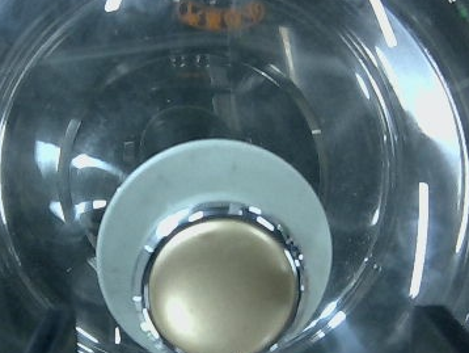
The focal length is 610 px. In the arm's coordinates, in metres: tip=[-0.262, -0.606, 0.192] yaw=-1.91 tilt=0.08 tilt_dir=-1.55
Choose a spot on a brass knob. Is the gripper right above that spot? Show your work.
Brass knob: at (223, 294)
Going straight down, the gripper lands at: (243, 329)
Gap right in the image ≈ -0.005 m
Gap up in the image ≈ 0.011 m
Image right, in the arm's axes = (cos(yaw), sin(yaw)) = (cos(-1.91), sin(-1.91)) = (-0.333, -0.943)
Image up, in the arm's axes = (-sin(yaw), cos(yaw)) = (0.943, -0.333)
Move = gap right × image right + gap up × image up = -0.005 × (-0.333, -0.943) + 0.011 × (0.943, -0.333) = (0.012, 0.001) m
Target = tip + move = (-0.262, -0.606) + (0.012, 0.001) = (-0.250, -0.605) m
Distance to move = √(0.012² + 0.001²) = 0.012 m
Lined up (within 0.02 m)? 0.012 < 0.02, so yes
